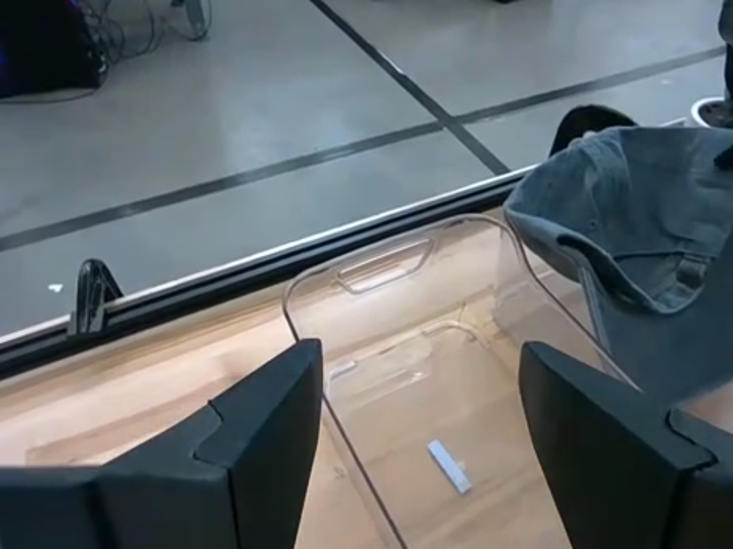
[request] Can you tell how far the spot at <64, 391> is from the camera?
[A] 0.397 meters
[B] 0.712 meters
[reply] A
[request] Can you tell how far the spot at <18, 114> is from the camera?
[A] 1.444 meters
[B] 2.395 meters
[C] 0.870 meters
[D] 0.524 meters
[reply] B
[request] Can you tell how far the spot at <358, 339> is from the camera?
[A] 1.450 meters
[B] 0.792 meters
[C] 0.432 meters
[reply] C
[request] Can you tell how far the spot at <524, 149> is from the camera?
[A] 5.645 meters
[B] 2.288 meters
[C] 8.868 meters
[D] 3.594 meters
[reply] B
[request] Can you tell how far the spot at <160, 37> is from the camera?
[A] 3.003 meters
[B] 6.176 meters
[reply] A
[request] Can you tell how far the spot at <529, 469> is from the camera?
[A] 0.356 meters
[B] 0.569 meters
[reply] A
